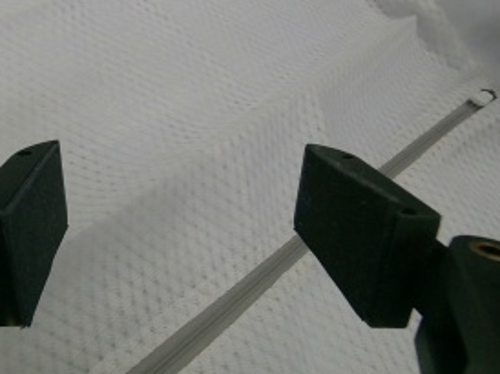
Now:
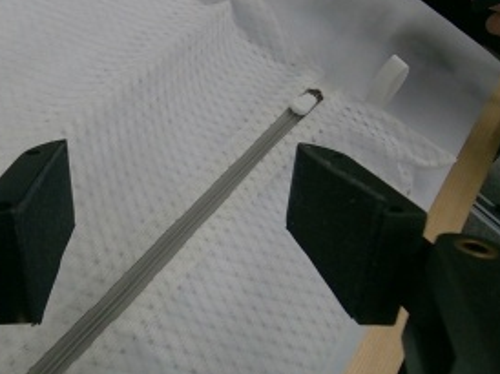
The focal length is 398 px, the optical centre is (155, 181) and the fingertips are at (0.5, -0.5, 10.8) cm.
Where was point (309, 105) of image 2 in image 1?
[487, 99]
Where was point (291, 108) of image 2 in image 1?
[471, 100]
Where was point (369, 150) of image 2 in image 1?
out of view
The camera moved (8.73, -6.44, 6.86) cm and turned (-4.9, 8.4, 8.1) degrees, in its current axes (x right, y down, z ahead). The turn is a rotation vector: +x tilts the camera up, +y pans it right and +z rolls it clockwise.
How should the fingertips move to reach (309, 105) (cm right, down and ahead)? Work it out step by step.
Same point in image 1: (487, 99)
Lens distortion: small
Corrected for the turn = (487, 99) rotated by (4.9, -8.4, -8.1) degrees = (390, 34)
Disparity in x = 390 - 309 = 81 px
Pixels from centre = 390 - 155 = 235 px
Depth = (focal length * move right - pixels from centre * move ahead) / disparity = (398 * 8.73 - 235 * 6.86) / 81 = (3474.54 - 1612.1) / 81 = 1862.44 / 81 = 23.0 cm
Right of the camera = (x - centre x) * depth / focal length = (309 - 155) * 23.0 / 398 = 8.9 cm
Down from the camera = (y - centre y) * depth / focal length = (105 - 181) * 23.0 / 398 = -4.4 cm
From the fingertips = (right, down, depth) - fingertips = (8.9, -4.4, 23.0) - (0.5, -0.5, 10.8) = (8.4, -3.9, 12.2) cm
If I closed now, would that point be between the fingertips? no
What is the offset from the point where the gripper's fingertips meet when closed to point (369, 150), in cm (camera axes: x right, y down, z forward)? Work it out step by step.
Same point in image 1: out of view, so can't triangulate
Depth ~ 21.8 cm
Right of the camera = (x - centre x) * depth / focal length = (369 - 155) * 21.8 / 398 = 11.7 cm
Down from the camera = (y - centre y) * depth / focal length = (150 - 181) * 21.8 / 398 = -1.7 cm
From the fingertips = (right, down, depth) - fingertips = (11.7, -1.7, 21.8) - (0.5, -0.5, 10.8) = (11.2, -1.2, 11.0) cm
If I closed now, would that point be between the fingertips? no
